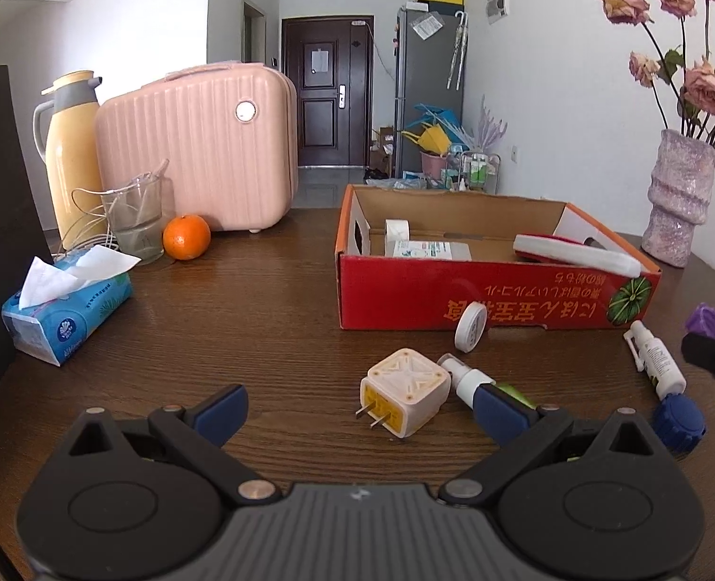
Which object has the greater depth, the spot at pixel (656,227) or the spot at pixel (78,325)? the spot at pixel (656,227)
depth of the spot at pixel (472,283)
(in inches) 10.7 inches
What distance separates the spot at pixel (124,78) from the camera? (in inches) 80.2 inches
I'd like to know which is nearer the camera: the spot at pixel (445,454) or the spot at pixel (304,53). the spot at pixel (445,454)
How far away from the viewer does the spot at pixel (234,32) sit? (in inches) 96.0 inches
